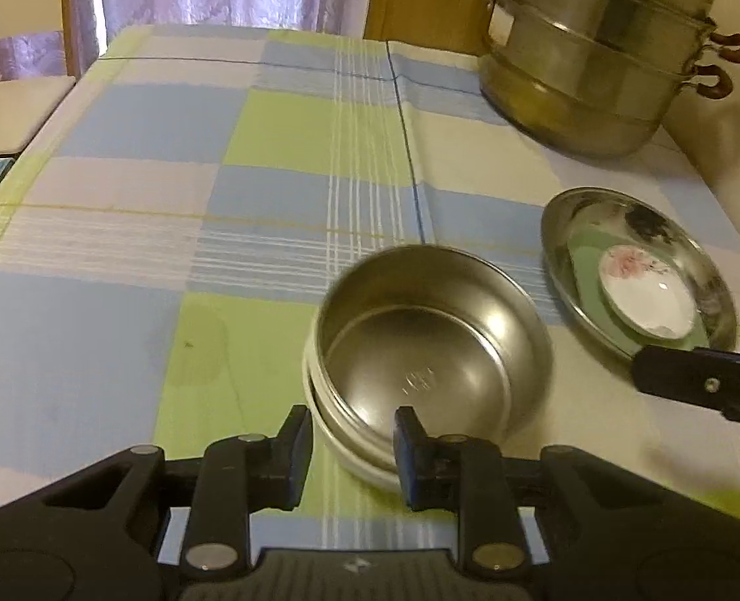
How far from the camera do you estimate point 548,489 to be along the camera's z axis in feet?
0.28

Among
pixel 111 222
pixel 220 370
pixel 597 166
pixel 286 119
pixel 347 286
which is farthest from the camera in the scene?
pixel 597 166

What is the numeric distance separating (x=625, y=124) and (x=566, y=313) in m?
0.28

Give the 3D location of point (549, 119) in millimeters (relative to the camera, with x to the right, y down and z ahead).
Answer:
(207, -207, 510)

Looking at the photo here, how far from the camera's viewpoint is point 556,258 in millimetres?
378

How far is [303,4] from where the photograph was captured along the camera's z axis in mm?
1344

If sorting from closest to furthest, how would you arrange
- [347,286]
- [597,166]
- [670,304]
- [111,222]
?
1. [347,286]
2. [111,222]
3. [670,304]
4. [597,166]

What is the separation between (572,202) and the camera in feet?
1.37

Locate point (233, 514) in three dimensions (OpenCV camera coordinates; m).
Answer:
(-0.022, 0.035, 0.072)

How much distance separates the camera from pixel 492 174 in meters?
0.48

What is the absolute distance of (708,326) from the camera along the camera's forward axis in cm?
37.0

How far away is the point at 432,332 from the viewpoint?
0.903 feet

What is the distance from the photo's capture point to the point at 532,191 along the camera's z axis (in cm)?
47.5

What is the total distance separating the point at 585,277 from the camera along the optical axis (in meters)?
0.40

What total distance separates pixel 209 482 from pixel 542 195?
1.525 feet

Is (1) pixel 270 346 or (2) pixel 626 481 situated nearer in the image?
(2) pixel 626 481

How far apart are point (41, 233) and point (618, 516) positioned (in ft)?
1.37

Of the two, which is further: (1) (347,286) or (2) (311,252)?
(2) (311,252)

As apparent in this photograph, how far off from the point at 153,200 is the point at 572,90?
442mm

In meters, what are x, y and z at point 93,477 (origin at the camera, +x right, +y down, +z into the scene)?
(-0.052, 0.034, 0.078)

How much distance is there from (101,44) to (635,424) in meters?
1.80

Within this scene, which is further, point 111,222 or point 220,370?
point 111,222

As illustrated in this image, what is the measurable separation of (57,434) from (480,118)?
53.8 centimetres
